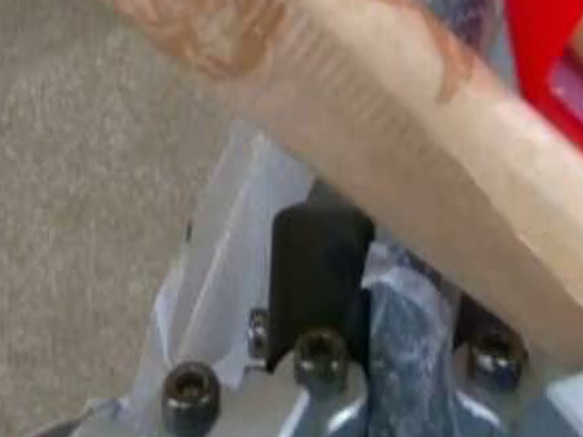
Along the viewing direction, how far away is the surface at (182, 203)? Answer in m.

The surface at (182, 203) appears at a camera distance of 0.536 m.

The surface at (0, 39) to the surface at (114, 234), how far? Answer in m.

The 3D distance between the surface at (0, 39) and the surface at (114, 234) comes to 0.199 m.

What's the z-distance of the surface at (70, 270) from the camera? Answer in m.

The distance between the lens and the surface at (70, 270) is 0.491 m.

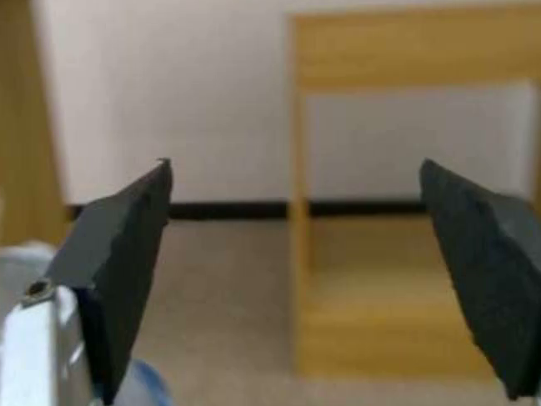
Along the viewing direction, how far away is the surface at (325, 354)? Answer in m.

The surface at (325, 354) appears at a camera distance of 0.698 m.

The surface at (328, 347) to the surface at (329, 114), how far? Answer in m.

The 3D distance between the surface at (328, 347) and the surface at (329, 114) comes to 0.670 m.

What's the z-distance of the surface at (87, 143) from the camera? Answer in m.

The distance between the lens and the surface at (87, 143) is 1.340 m.

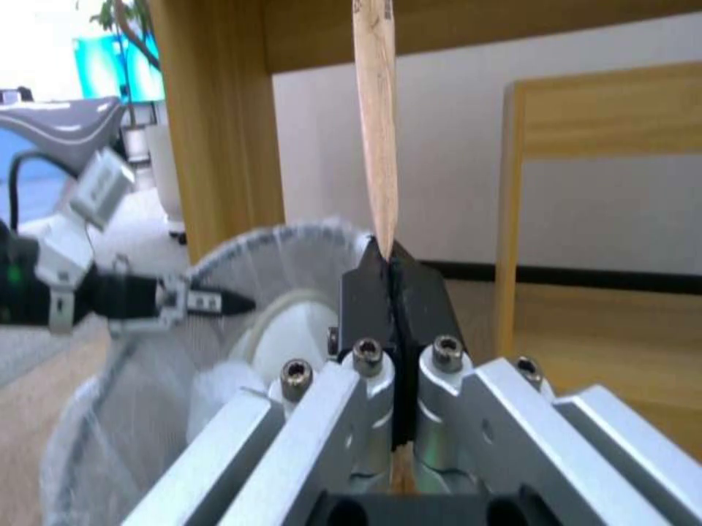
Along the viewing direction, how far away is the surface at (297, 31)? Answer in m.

The surface at (297, 31) appears at a camera distance of 0.961 m.

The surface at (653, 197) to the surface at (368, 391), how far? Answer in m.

The 3D distance between the surface at (653, 197) and the surface at (368, 391) comes to 1.282 m.

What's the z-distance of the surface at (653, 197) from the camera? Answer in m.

The distance between the lens and the surface at (653, 197) is 1.016 m.

